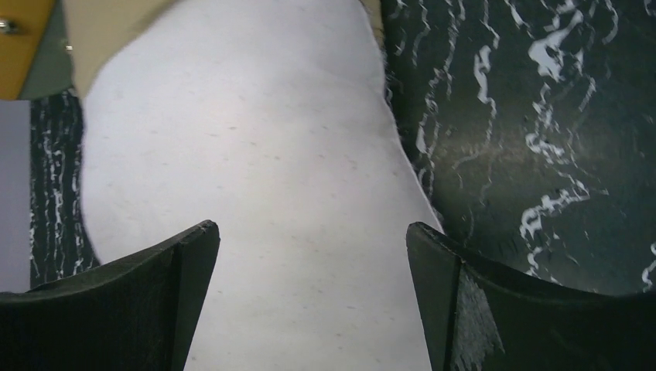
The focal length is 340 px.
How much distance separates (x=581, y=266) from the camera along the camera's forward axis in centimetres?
28.7

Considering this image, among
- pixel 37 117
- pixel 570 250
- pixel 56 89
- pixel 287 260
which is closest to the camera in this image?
pixel 287 260

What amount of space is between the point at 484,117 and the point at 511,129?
1.04 inches

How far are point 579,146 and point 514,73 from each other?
8.5cm

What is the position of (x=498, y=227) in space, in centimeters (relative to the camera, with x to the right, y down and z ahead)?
(15.9, 3.6, 31.3)

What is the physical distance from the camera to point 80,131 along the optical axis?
58.5 centimetres

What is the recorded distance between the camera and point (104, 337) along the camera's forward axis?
0.07m

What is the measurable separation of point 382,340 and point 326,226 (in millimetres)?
85

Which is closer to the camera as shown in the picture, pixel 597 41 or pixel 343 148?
pixel 343 148

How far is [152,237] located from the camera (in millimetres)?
250

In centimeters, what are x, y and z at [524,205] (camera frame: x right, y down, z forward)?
(17.9, 1.5, 30.4)

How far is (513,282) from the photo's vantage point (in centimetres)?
8.0

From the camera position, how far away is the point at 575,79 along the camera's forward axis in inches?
11.28

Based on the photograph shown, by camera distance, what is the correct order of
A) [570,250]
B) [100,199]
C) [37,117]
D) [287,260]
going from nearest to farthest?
1. [287,260]
2. [100,199]
3. [570,250]
4. [37,117]

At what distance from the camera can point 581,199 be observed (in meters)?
0.29

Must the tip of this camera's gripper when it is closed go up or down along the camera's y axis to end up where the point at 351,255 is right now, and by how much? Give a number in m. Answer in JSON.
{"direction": "down", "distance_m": 0.027}

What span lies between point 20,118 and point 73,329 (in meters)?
0.84

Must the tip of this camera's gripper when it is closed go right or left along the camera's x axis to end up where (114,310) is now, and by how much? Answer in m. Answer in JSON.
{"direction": "left", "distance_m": 0.041}

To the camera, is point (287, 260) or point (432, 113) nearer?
point (287, 260)

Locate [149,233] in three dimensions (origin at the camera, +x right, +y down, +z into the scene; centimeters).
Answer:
(-13.4, 3.3, 25.0)

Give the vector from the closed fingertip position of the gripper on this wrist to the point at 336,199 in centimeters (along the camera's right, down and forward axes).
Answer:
(1.3, -1.1, 7.7)

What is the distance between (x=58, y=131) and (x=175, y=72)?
548mm

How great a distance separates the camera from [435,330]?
11.2 cm

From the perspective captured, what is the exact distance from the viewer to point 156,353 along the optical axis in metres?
0.10

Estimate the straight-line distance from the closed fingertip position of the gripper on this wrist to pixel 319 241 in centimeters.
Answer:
7.5

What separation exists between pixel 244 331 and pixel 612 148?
1.077 feet

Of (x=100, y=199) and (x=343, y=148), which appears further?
(x=100, y=199)
